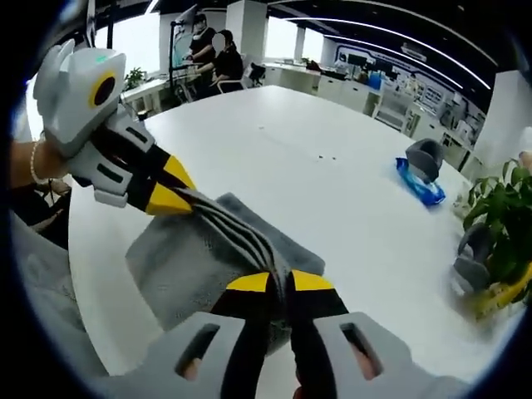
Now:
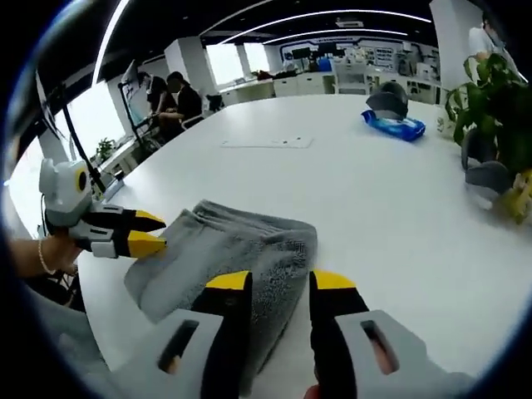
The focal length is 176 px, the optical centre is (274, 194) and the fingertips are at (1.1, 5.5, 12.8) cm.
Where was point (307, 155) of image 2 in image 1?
[332, 178]
